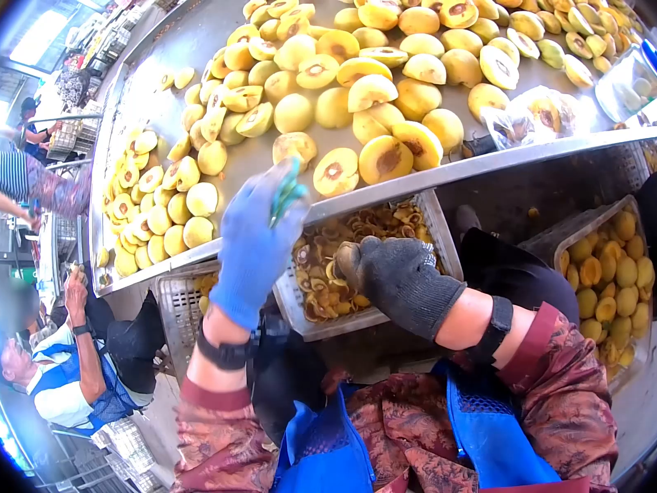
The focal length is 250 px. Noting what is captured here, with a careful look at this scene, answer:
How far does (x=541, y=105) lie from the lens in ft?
0.69

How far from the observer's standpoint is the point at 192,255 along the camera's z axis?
36.6 cm

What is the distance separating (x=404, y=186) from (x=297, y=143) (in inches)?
6.44

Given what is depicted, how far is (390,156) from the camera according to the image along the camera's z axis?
283mm

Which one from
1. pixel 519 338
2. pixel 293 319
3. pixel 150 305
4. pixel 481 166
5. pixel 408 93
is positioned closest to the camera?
pixel 519 338

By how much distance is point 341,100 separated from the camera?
31.9 cm

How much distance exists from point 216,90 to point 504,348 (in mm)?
600

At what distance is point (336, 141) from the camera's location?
0.35 meters

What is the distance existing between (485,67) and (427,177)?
21.0cm

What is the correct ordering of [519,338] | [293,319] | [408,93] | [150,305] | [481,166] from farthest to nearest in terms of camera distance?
[150,305] > [293,319] > [408,93] > [481,166] > [519,338]

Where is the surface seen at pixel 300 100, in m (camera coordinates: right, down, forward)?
(-0.044, -0.219, 0.336)

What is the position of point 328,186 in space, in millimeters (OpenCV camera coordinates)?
(0, -72, 303)

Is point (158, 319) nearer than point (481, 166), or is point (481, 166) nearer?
point (481, 166)

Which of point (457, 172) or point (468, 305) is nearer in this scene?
point (468, 305)

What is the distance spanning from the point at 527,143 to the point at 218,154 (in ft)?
1.55

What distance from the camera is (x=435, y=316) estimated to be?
0.21 metres

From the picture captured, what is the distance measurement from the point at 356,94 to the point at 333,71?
0.271 feet

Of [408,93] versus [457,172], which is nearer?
[457,172]

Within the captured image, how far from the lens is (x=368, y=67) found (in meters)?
0.27

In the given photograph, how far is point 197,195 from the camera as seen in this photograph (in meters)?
0.40

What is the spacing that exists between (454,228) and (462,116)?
38.4 centimetres

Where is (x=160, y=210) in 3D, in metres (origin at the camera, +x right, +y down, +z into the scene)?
(-0.346, -0.072, 0.433)

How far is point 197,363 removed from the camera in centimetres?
21.8
